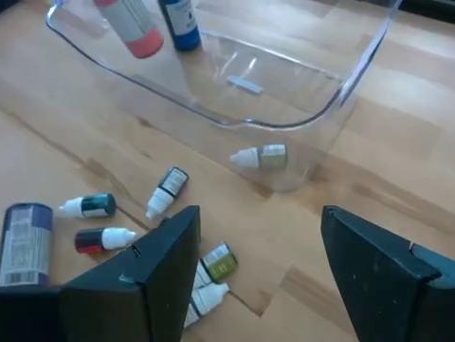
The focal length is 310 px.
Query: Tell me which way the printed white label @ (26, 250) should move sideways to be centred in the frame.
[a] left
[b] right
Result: b
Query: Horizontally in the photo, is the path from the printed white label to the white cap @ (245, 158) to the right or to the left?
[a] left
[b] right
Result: b
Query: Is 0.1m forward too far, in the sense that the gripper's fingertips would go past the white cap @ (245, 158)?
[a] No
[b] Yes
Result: a
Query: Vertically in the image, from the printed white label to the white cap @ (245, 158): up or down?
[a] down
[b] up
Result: b
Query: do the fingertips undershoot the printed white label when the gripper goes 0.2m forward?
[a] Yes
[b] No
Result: b
